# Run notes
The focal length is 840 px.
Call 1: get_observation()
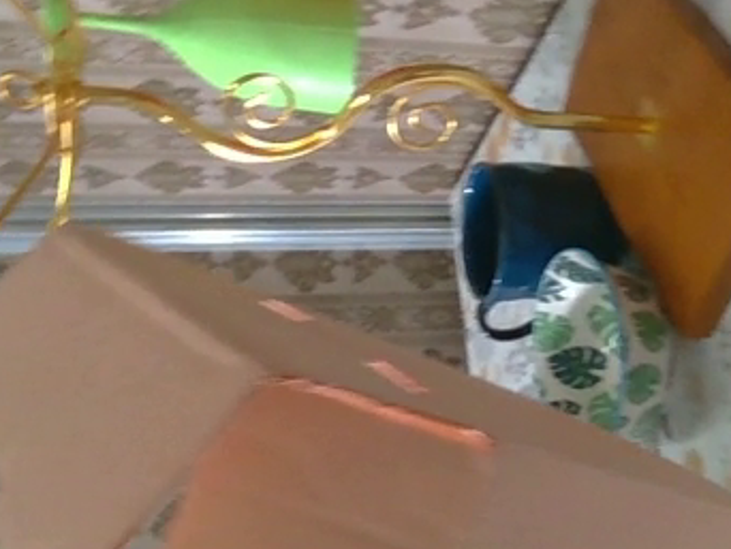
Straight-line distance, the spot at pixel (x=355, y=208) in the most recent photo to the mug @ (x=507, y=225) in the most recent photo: 46.7 cm.
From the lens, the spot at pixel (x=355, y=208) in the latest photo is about 94.6 cm away.
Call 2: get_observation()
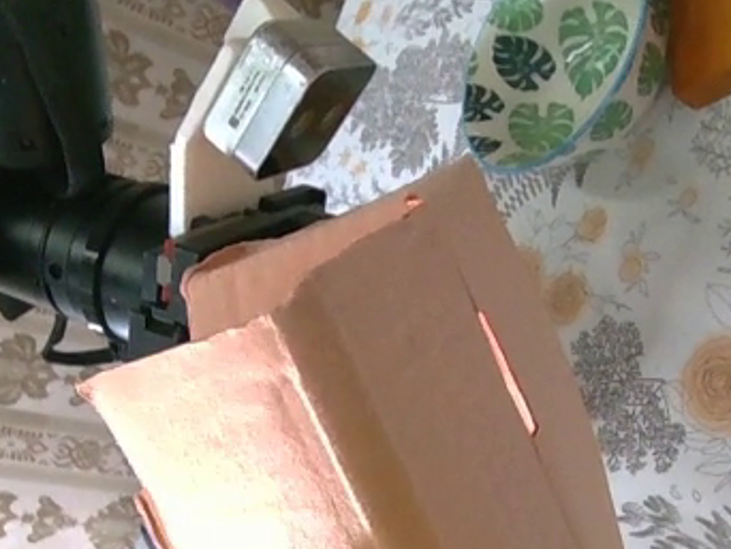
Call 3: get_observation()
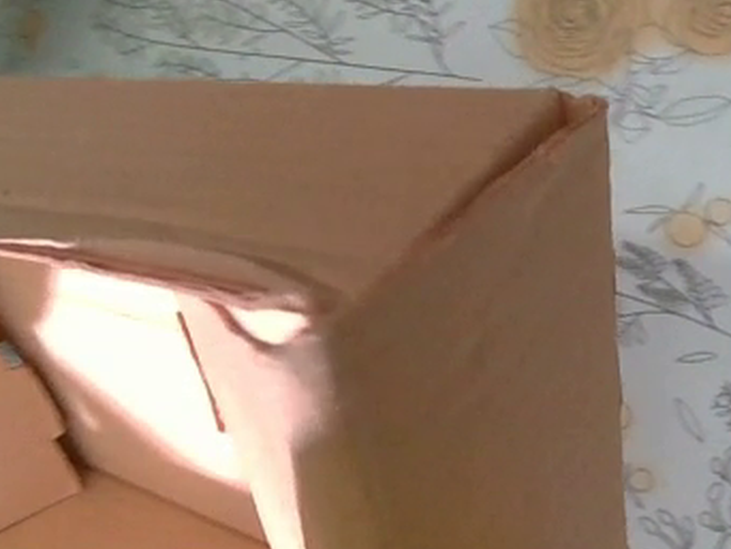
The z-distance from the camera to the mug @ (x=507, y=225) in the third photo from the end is 49.1 cm.
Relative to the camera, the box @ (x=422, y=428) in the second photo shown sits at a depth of 8.6 cm.
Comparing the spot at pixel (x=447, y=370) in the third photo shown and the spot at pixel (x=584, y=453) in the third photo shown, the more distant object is the spot at pixel (x=584, y=453) in the third photo shown.
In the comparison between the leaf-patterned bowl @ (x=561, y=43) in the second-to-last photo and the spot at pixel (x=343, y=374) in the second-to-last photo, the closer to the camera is the spot at pixel (x=343, y=374) in the second-to-last photo.
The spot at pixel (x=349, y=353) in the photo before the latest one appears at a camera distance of 7.8 cm.
